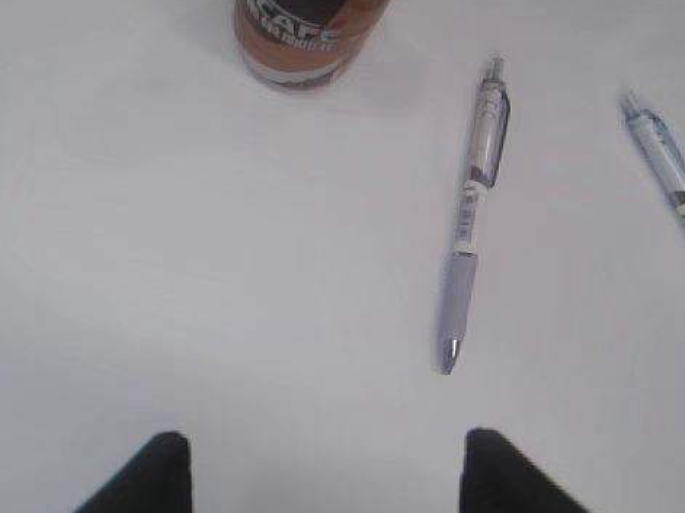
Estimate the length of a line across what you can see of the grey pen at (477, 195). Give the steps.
Physical size ≈ 14.3 cm
Opposite edges: (447, 374), (500, 60)
Size in pixels = √((500 - 447)² + (374 - 60)²) = 318 px
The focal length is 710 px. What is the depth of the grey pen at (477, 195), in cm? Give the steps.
Depth = focal length · physical size / size in pixels = 710 · 14.3 / 318 = 31.9 cm
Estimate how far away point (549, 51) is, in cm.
33.0
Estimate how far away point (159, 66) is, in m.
0.293
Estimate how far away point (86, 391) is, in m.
0.278
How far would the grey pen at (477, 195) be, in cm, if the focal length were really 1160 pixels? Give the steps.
Depth = focal length · physical size / size in pixels = 1160 · 14.3 / 318 = 52.2 cm
